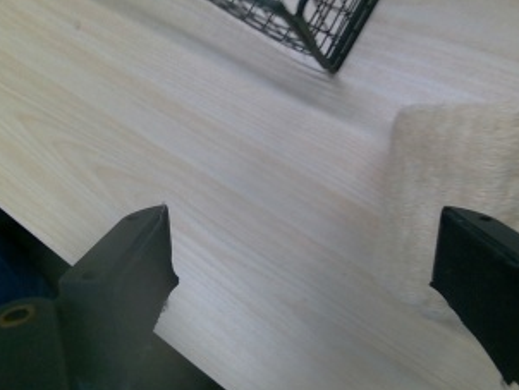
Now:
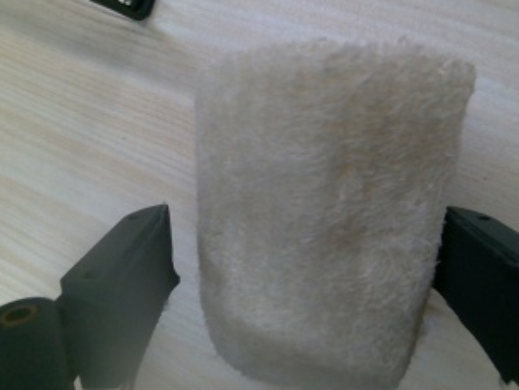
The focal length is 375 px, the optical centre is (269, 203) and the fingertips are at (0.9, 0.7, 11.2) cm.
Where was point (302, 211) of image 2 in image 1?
[484, 200]
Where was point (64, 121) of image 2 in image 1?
[256, 136]
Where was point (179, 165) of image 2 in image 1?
[341, 177]
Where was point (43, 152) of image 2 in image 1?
[235, 156]
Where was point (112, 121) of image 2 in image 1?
[294, 140]
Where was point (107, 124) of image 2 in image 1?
[289, 142]
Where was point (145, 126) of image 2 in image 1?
[319, 146]
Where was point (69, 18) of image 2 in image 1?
[276, 66]
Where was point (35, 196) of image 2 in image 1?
[220, 188]
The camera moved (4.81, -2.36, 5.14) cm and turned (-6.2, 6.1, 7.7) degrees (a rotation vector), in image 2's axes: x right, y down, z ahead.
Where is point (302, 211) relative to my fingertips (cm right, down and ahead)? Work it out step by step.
Same point in image 1: (484, 200)
Lens distortion: small
Without the rotation = (484, 200) rotated by (6.2, -6.1, -7.7) degrees = (431, 135)
Disparity in x = 431 - 302 = 129 px
Pixels from centre = 431 - 269 = 162 px
Depth = (focal length · move right - pixels from centre · move ahead) / disparity = (375 · 4.81 - 162 · 5.14) / 129 = (1803.75 - 832.68) / 129 = 971.07 / 129 = 7.5 cm
Right of the camera = (x - centre x) · depth / focal length = (302 - 269) · 7.5 / 375 = 0.7 cm
Down from the camera = (y - centre y) · depth / focal length = (211 - 203) · 7.5 / 375 = 0.2 cm
Offset = (right, down, depth) - fingertips = (0.7, 0.2, 7.5) - (0.9, 0.7, 11.2) = (-0.2, -0.5, -3.7) cm
Between the fingers? maybe
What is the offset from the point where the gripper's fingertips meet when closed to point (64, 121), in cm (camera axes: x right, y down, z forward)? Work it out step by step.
Same point in image 1: (256, 136)
Lens distortion: small
Without the rotation = (256, 136) rotated by (6.2, -6.1, -7.7) degrees = (203, 97)
Disparity in x = 203 - 64 = 139 px
Pixels from centre = 203 - 269 = -66 px
Depth = (focal length · move right - pixels from centre · move ahead) / disparity = (375 · 4.81 - (-66) · 5.14) / 139 = (1803.75 - (-339.24)) / 139 = 2142.99 / 139 = 15.4 cm
Right of the camera = (x - centre x) · depth / focal length = (64 - 269) · 15.4 / 375 = -8.4 cm
Down from the camera = (y - centre y) · depth / focal length = (121 - 203) · 15.4 / 375 = -3.4 cm
Offset = (right, down, depth) - fingertips = (-8.4, -3.4, 15.4) - (0.9, 0.7, 11.2) = (-9.3, -4.1, 4.2) cm
Between the fingers? no
